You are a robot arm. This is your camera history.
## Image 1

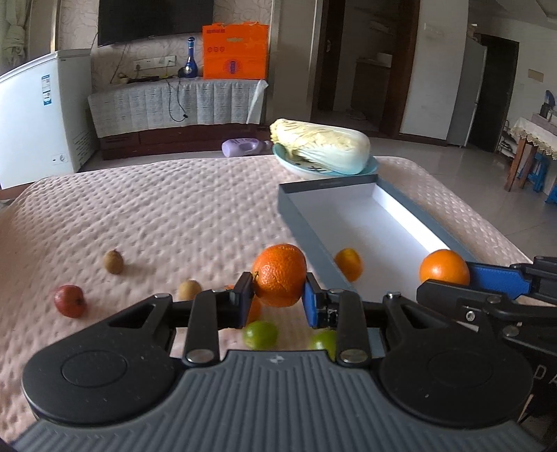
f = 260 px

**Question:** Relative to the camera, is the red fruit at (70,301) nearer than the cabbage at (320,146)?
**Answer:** yes

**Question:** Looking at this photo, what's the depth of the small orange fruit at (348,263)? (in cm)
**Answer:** about 24.9 cm

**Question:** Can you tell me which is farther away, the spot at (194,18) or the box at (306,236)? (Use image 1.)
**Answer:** the spot at (194,18)

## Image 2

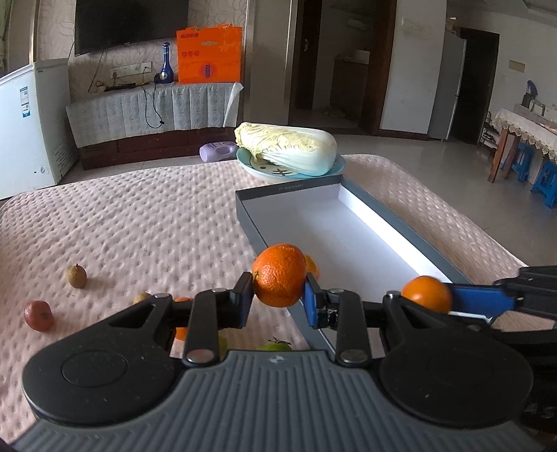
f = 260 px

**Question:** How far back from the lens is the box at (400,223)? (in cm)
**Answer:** about 30.2 cm

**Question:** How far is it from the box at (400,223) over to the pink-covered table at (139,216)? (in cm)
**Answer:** about 36.1 cm

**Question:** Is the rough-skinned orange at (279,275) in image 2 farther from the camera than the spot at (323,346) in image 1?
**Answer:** no

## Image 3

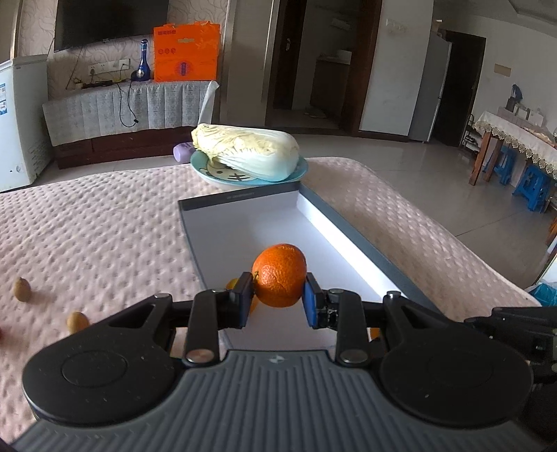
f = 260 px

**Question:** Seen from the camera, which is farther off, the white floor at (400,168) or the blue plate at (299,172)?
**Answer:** the white floor

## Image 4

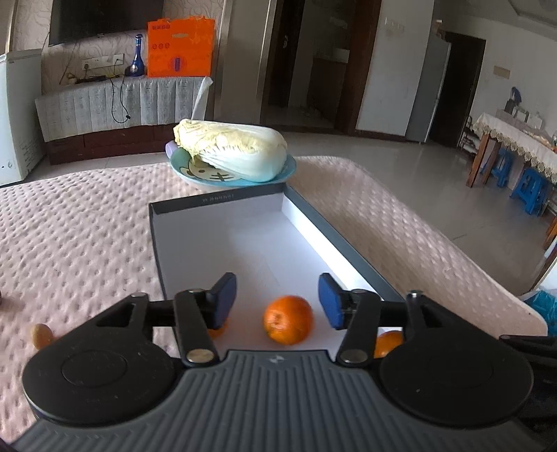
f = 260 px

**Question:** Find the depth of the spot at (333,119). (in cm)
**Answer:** about 282.1 cm

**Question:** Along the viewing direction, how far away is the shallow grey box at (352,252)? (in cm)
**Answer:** about 24.4 cm

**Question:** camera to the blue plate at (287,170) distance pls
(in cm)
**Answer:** about 40.3 cm

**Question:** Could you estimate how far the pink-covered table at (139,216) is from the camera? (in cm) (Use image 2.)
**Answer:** about 34.6 cm

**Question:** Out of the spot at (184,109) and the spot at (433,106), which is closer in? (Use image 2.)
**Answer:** the spot at (184,109)

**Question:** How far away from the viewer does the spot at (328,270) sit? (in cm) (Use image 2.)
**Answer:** about 28.4 cm

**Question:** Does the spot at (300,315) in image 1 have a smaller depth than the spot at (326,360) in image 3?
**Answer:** no

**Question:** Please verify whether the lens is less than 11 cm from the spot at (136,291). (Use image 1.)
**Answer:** no

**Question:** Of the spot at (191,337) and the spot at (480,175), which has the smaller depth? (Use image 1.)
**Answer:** the spot at (191,337)

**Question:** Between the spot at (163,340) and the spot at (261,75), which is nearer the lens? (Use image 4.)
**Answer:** the spot at (163,340)

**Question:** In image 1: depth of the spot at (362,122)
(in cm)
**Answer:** about 282.9 cm

